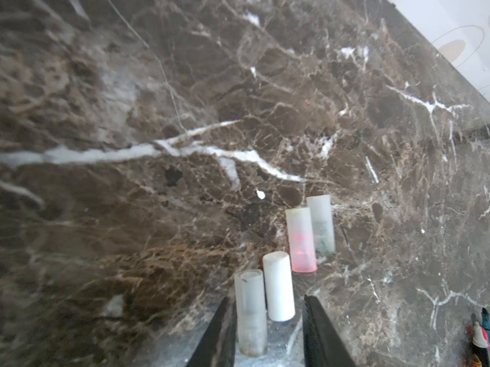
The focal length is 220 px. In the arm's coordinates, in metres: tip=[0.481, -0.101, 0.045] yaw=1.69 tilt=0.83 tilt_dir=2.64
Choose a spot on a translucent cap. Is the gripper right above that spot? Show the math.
Translucent cap: pixel (251, 315)
Going straight down, the gripper lands at: (251, 298)
Offset right in the image ≈ 0.001 m
Offset up in the image ≈ -0.008 m
Image right, in the arm's axes = (cos(yaw), sin(yaw)) = (cos(1.69), sin(1.69)) = (-0.119, 0.993)
Image up, in the arm's axes = (-sin(yaw), cos(yaw)) = (-0.993, -0.119)
Move = offset right × image right + offset up × image up = 0.001 × (-0.119, 0.993) + (-0.008) × (-0.993, -0.119) = (0.008, 0.002) m
Target = tip + move = (0.481, -0.101) + (0.008, 0.002) = (0.489, -0.099) m
Distance to move = √(0.008² + 0.002²) = 0.008 m
Lined up (within 0.02 m)? 0.008 < 0.02, so yes
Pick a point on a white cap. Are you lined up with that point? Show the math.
White cap: pixel (278, 287)
Going straight down, the gripper lands at: (251, 298)
Offset right in the image ≈ 0.014 m
Offset up in the image ≈ 0.003 m
Image right, in the arm's axes = (cos(yaw), sin(yaw)) = (cos(1.69), sin(1.69)) = (-0.119, 0.993)
Image up, in the arm's axes = (-sin(yaw), cos(yaw)) = (-0.993, -0.119)
Move = offset right × image right + offset up × image up = 0.014 × (-0.119, 0.993) + 0.003 × (-0.993, -0.119) = (-0.005, 0.014) m
Target = tip + move = (0.481, -0.101) + (-0.005, 0.014) = (0.476, -0.087) m
Distance to move = √((-0.005)² + 0.014²) = 0.015 m
Lined up (within 0.02 m)? 0.015 < 0.02, so yes
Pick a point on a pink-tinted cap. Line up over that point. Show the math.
Pink-tinted cap: pixel (301, 240)
Going straight down, the gripper lands at: (251, 298)
Offset right in the image ≈ 0.033 m
Offset up in the image ≈ 0.025 m
Image right, in the arm's axes = (cos(yaw), sin(yaw)) = (cos(1.69), sin(1.69)) = (-0.119, 0.993)
Image up, in the arm's axes = (-sin(yaw), cos(yaw)) = (-0.993, -0.119)
Move = offset right × image right + offset up × image up = 0.033 × (-0.119, 0.993) + 0.025 × (-0.993, -0.119) = (-0.029, 0.030) m
Target = tip + move = (0.481, -0.101) + (-0.029, 0.030) = (0.452, -0.071) m
Distance to move = √((-0.029)² + 0.030²) = 0.042 m
Lined up already (within 0.02 m)? 0.042 ≥ 0.02, so no
